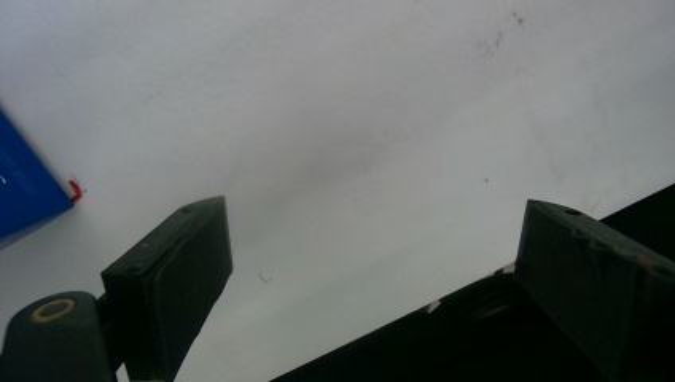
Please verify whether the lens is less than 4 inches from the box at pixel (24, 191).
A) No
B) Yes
A
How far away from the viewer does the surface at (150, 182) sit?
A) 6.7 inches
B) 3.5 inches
A
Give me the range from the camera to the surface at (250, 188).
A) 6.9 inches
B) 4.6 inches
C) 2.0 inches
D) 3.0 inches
A
